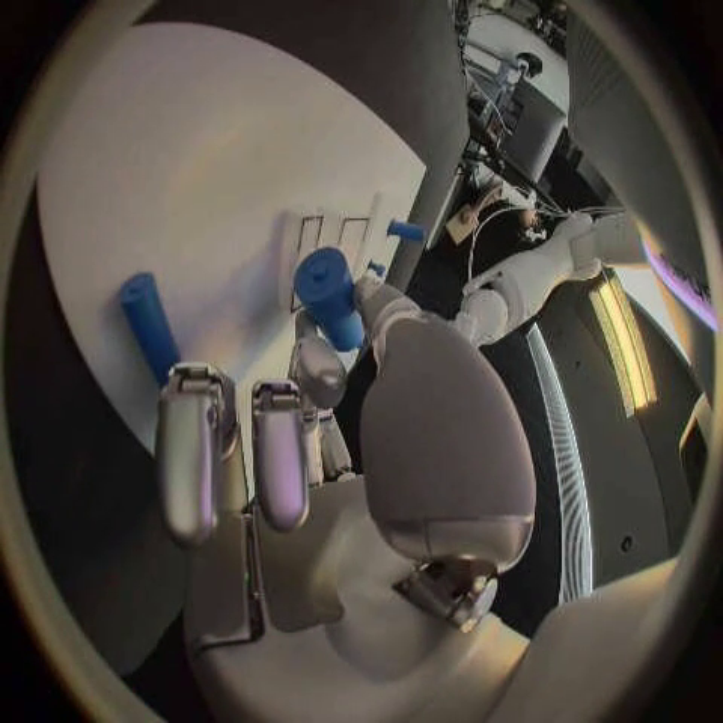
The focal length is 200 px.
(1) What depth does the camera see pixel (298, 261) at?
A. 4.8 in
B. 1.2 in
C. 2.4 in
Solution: A
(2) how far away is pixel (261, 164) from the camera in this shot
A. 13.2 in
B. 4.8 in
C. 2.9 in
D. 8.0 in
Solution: C
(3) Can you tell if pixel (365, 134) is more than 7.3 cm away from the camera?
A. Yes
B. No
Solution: A
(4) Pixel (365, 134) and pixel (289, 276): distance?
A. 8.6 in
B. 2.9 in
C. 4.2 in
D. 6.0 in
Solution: C
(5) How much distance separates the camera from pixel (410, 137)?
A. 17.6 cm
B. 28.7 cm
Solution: A
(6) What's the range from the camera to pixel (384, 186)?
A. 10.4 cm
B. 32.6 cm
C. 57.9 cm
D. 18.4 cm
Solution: D
